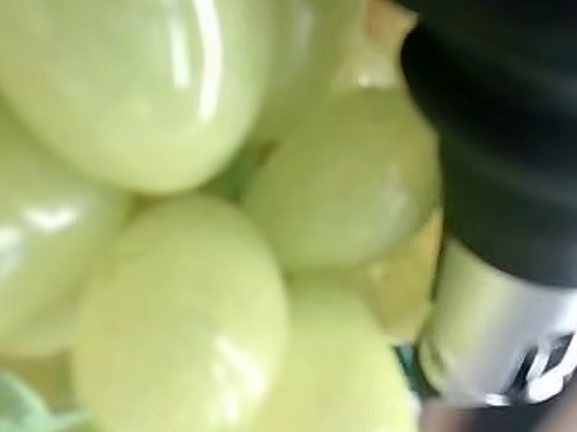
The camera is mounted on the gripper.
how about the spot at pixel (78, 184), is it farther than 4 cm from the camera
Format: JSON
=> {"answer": true}
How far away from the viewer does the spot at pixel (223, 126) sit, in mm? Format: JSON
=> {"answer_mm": 68}
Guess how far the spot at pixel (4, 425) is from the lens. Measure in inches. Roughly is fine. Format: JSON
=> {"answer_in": 4}
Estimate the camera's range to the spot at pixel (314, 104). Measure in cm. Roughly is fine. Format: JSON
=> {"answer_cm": 9}
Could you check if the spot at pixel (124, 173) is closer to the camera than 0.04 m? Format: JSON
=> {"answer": false}
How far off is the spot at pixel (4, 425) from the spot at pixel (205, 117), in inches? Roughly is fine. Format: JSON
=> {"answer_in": 3}
